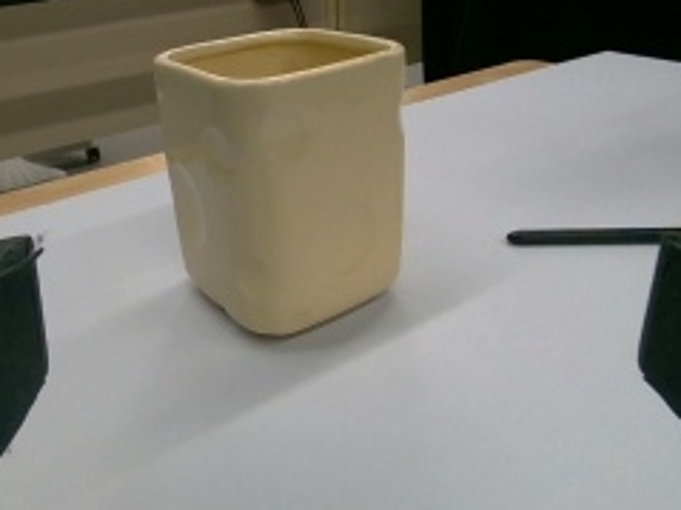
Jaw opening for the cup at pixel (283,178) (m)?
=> About 0.096 metres across.
